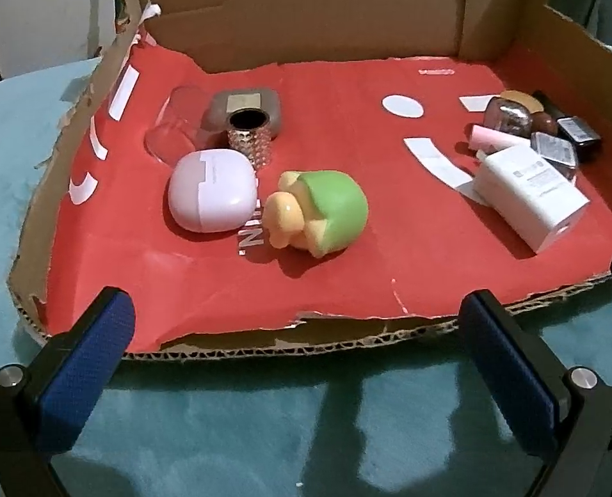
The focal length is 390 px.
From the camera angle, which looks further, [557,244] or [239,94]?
[239,94]

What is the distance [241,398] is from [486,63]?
1.175 ft

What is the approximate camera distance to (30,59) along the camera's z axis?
1.098 m

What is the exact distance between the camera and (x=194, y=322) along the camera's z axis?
16.7cm

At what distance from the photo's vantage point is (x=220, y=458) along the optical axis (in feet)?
0.449

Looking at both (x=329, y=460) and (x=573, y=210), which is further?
(x=573, y=210)

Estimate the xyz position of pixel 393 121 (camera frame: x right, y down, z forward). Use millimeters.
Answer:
(62, -88, 264)

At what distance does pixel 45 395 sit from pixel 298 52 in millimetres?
319

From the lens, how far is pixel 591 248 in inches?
7.58

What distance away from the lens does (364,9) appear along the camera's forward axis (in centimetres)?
28.4

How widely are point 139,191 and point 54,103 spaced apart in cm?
20.0

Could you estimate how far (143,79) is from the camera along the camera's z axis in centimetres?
24.4

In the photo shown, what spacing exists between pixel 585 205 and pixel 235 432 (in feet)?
0.688

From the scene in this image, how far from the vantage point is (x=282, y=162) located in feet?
0.772

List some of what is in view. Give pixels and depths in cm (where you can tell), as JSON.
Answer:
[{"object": "grey-brown case", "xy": [241, 101]}, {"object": "studded ring", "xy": [249, 138]}, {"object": "clear lid", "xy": [172, 126]}, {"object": "pink case", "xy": [212, 196], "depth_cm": 18.5}]

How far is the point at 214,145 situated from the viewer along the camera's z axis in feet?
0.742

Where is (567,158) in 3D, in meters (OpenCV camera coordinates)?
(0.169, -0.050, 0.210)

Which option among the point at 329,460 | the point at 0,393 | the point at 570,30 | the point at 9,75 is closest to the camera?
the point at 0,393
